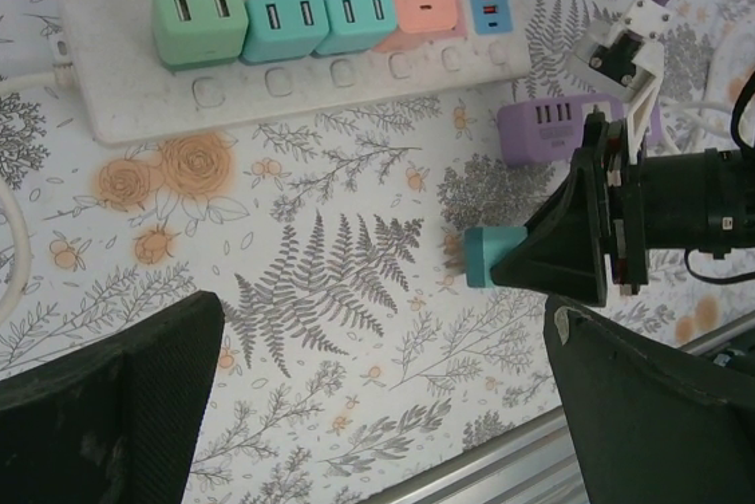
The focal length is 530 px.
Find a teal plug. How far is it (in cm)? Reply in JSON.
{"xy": [198, 16], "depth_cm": 24.2}
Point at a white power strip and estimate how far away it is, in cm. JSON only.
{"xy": [138, 102], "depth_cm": 27.4}
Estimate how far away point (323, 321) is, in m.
0.358
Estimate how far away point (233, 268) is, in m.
0.329
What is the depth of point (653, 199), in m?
0.296
